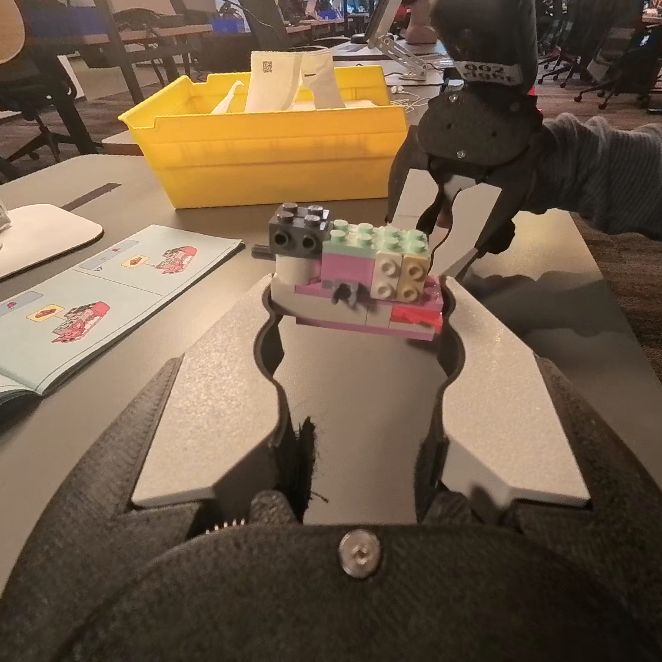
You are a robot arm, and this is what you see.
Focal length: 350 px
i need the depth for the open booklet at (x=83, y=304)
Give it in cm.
30.1 centimeters

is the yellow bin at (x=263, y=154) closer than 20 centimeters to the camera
no

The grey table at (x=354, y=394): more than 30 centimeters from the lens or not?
no

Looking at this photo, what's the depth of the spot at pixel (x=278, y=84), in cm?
41.1 centimeters

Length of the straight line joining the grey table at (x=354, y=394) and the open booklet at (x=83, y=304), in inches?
9.3 inches

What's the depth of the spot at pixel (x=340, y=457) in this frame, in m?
0.183 meters

